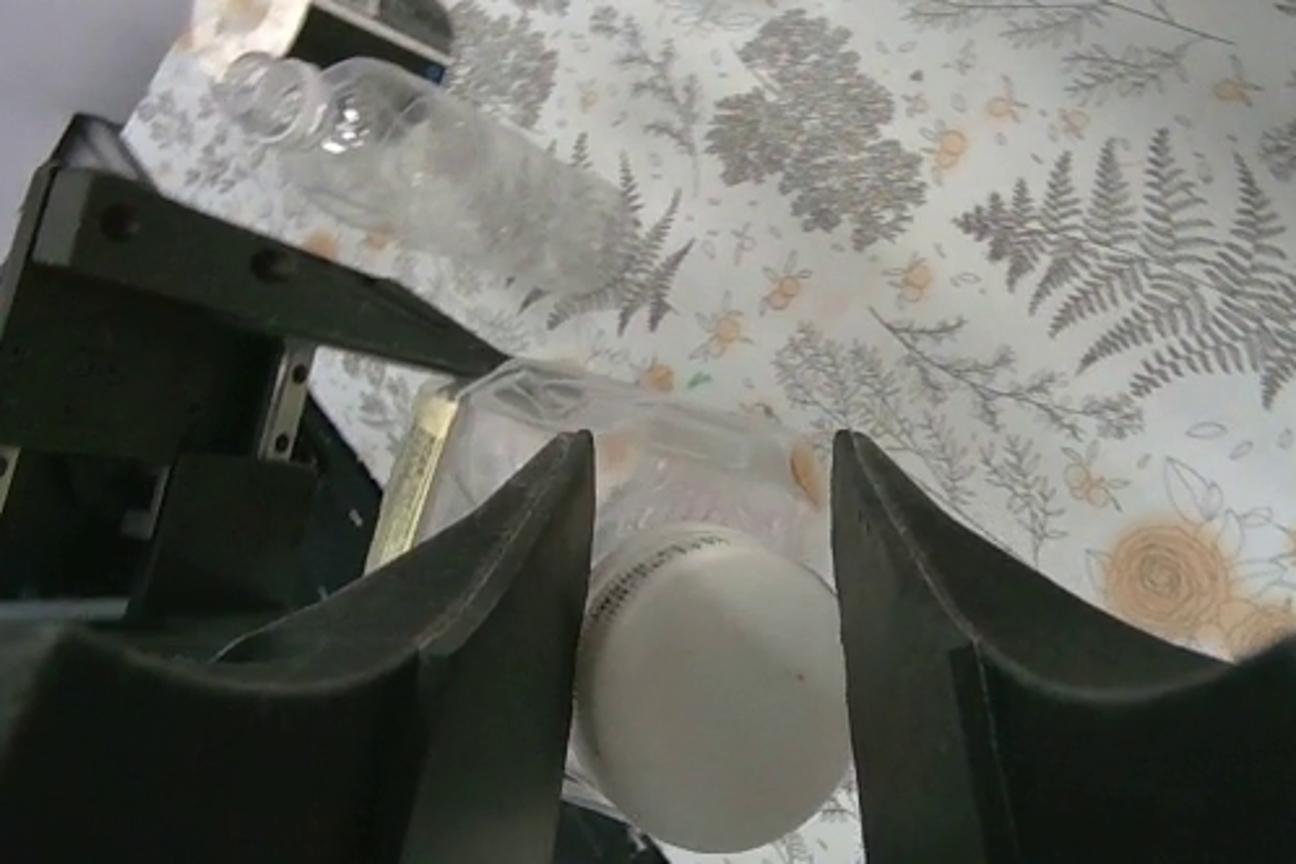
Where, right or left, would the bottle at 396,157 be in a left-right mirrored copy of the picture?
Answer:
Right.
A caption banner slides in from one edge of the photo. From which edge, top or bottom, must it come to cover the bottle at 396,157 before the white cap at 714,727?
Answer:
Top.
